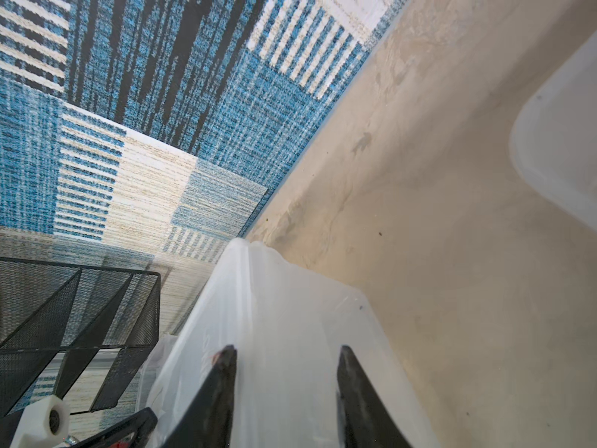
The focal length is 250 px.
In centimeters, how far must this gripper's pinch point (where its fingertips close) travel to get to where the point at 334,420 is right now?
6.8

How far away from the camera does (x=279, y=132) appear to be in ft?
1.165

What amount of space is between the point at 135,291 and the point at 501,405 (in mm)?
556

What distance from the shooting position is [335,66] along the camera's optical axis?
1.025 ft

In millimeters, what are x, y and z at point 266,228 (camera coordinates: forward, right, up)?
(366, -47, -6)

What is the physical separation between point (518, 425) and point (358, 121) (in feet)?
0.778

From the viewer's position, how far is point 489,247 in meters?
0.152

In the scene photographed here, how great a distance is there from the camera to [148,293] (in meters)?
0.505

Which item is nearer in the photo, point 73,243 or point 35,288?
point 73,243

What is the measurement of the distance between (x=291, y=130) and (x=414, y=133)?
18.9 centimetres

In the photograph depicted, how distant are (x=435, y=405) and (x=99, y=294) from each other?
0.582 metres

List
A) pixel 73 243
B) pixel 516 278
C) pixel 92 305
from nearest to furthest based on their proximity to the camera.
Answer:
pixel 516 278
pixel 73 243
pixel 92 305

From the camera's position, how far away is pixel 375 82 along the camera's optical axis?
25.8cm

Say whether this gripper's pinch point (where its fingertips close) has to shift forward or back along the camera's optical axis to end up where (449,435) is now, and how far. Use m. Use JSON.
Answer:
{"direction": "forward", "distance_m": 0.051}

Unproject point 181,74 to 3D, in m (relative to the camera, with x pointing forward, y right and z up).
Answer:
(0.278, -0.133, 0.158)

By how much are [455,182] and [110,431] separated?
283mm

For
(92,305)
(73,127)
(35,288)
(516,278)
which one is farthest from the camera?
(92,305)

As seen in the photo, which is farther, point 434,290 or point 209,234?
point 209,234

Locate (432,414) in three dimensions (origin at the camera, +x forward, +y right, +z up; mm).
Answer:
(154, 79, -105)

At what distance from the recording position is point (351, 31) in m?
0.290

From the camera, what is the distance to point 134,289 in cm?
48.0

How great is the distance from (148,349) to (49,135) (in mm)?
313

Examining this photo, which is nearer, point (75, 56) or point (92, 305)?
point (75, 56)

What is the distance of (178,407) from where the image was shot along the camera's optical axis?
0.696 ft

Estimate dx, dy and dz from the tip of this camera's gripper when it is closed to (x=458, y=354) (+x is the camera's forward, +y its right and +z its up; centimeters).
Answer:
(5.6, 9.6, -2.0)

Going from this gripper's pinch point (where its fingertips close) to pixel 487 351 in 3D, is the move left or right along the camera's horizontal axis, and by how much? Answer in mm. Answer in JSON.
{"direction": "right", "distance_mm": 106}

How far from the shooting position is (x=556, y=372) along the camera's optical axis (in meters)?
0.122
